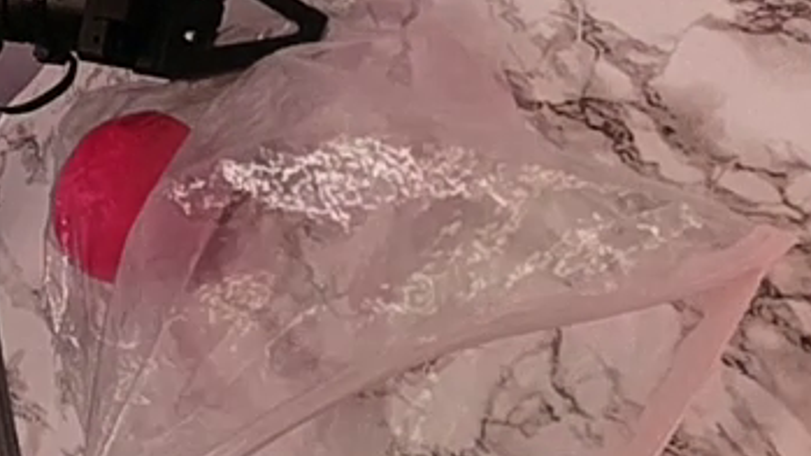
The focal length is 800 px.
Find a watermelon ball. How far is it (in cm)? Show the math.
Pixel: (110, 177)
Opposite edges: (71, 258), (144, 113)
Size in pixels = √((144 - 71)² + (258 - 113)²) = 162 px
Actual size ≈ 7.0 cm
Distance = focal length × actual size / size in pixels = 800 × 7.0 / 162 = 34.6 cm
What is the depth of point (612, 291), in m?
0.21
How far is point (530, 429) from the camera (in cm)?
23.2
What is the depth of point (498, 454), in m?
0.23
